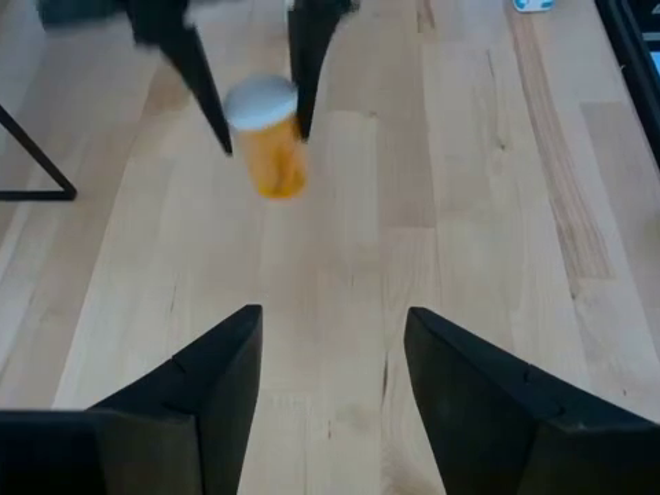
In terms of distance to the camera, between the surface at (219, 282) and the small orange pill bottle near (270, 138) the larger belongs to the surface at (219, 282).
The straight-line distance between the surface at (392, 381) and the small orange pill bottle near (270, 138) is 185 mm.
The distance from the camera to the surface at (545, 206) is 379 mm.
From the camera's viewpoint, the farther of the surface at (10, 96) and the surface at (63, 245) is the surface at (10, 96).
